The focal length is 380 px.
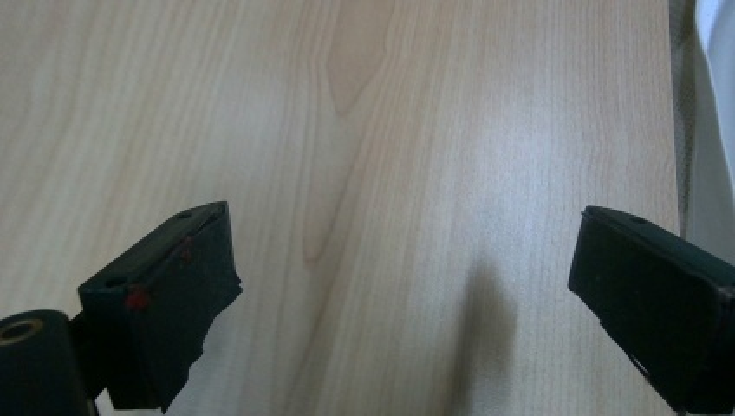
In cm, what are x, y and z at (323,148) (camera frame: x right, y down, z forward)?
(-1.6, -2.2, 14.3)

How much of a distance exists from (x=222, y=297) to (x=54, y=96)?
13.3 cm

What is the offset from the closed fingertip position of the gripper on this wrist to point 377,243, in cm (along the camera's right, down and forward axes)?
(-0.7, 0.6, 2.0)

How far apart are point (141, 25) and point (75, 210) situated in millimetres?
84

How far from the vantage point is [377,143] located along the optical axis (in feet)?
0.47

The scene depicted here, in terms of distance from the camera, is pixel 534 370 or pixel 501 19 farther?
pixel 501 19

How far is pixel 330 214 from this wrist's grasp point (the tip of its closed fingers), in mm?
33

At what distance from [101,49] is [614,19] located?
217 mm

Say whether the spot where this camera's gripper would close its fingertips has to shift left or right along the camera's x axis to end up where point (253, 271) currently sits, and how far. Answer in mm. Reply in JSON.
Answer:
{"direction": "left", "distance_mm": 50}

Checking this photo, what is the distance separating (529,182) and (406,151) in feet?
0.15

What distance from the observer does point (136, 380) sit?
0.06 m

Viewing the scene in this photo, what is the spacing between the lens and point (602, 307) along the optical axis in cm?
8.2

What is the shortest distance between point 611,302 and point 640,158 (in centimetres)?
8.8

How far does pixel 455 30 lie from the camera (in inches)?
6.14

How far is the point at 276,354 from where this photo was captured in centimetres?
12.3

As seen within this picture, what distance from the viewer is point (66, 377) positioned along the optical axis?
0.172ft

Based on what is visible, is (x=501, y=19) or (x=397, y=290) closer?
(x=397, y=290)

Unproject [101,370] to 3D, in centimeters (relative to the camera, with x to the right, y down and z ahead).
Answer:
(-4.4, 2.7, 6.2)

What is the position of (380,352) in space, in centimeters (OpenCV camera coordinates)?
(0.5, 4.7, 12.2)

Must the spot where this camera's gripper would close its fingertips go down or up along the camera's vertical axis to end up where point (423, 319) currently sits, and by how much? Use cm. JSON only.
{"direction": "down", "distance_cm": 3.1}

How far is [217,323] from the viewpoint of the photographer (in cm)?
12.6

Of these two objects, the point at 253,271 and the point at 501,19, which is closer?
the point at 253,271

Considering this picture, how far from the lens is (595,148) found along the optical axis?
141mm

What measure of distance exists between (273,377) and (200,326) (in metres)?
0.05

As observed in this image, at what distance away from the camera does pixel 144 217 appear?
13.7 centimetres
